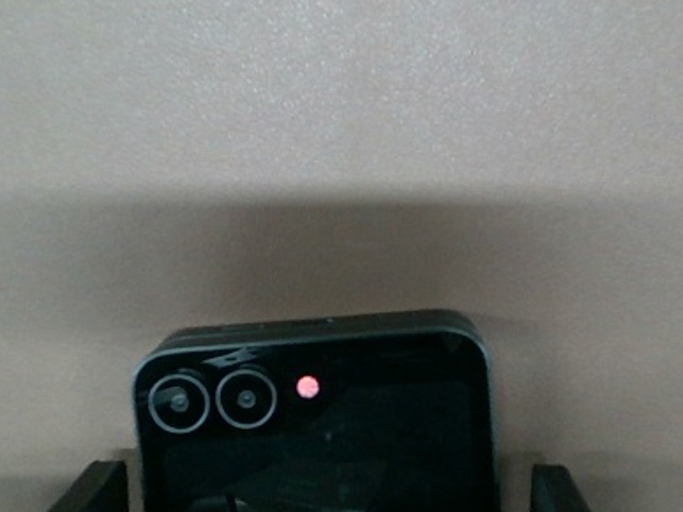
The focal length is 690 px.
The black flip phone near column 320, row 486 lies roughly 35 millimeters from the fingertips.
